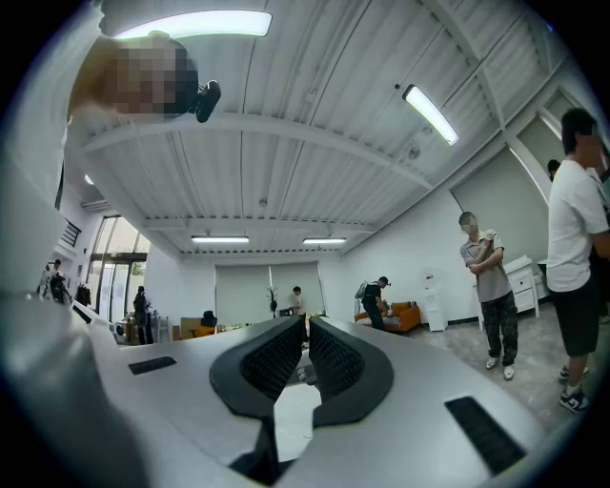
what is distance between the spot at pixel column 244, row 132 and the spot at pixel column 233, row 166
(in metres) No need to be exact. 0.5 meters.
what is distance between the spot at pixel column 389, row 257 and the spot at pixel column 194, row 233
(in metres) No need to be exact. 4.9 meters.
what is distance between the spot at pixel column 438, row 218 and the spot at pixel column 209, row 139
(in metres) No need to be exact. 4.0 meters.
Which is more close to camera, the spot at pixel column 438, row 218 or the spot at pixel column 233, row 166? The spot at pixel column 233, row 166.
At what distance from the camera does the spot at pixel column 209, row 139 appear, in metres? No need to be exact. 1.2 meters.
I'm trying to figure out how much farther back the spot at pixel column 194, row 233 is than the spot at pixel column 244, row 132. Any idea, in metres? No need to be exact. 1.6 meters.
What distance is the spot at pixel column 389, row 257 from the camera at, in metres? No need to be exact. 3.5 meters.
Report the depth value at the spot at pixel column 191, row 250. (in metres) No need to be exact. 3.5 meters.
